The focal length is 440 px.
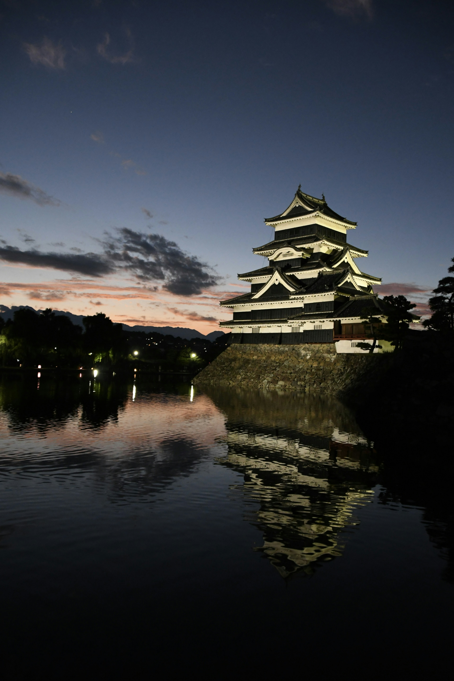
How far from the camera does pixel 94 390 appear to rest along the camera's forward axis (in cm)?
4994

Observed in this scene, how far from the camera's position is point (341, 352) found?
52.2m

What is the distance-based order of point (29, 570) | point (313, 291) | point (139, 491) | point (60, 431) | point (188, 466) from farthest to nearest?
1. point (313, 291)
2. point (60, 431)
3. point (188, 466)
4. point (139, 491)
5. point (29, 570)

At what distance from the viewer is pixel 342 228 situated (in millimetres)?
66312

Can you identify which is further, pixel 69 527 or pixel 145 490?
pixel 145 490

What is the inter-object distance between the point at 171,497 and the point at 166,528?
2221 mm

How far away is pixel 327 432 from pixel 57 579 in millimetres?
17251

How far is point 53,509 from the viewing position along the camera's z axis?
10.5 metres

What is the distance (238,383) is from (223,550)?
164ft

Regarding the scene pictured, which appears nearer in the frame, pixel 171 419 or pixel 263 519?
pixel 263 519

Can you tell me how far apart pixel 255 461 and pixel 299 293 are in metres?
42.9

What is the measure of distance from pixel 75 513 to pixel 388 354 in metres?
38.6

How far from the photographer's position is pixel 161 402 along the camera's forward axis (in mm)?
38812

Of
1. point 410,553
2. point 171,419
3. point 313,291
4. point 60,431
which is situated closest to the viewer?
point 410,553

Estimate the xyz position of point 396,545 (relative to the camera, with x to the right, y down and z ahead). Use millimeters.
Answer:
(3509, 4240, 9148)

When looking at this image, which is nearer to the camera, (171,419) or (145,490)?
(145,490)

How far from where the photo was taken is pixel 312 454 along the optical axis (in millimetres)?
17438

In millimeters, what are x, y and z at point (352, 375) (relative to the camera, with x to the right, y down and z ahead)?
(13441, 3700, 47344)

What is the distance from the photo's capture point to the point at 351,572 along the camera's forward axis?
25.8 feet

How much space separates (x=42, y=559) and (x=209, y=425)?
16953 millimetres

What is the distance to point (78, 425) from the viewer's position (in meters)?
23.2

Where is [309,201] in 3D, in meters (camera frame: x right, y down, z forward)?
(12.32, -20.62, 65.75)

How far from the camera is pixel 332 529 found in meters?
9.77
